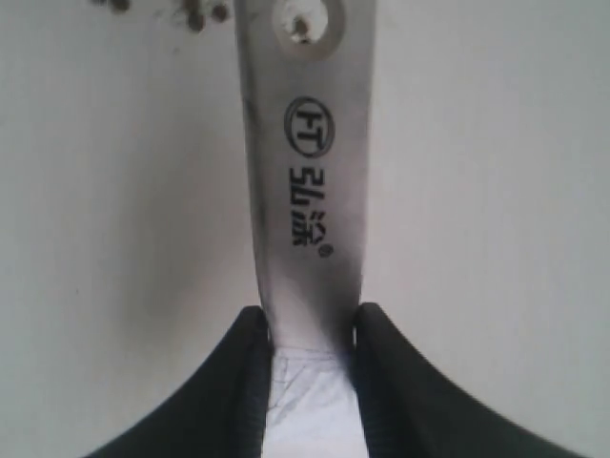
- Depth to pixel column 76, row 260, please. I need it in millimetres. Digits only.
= 212
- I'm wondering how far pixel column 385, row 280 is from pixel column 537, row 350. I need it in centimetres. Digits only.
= 16
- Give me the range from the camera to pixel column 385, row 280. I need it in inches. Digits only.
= 12
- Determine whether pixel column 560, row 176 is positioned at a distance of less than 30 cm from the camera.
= No.
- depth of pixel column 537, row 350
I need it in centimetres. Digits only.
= 37
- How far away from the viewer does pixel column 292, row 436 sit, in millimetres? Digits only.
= 121
